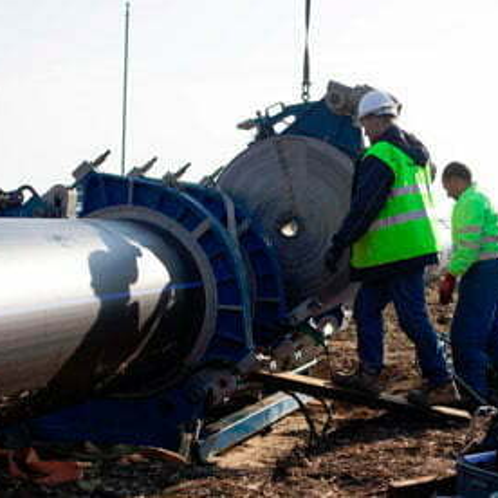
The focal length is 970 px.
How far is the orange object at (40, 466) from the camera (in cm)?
497.5
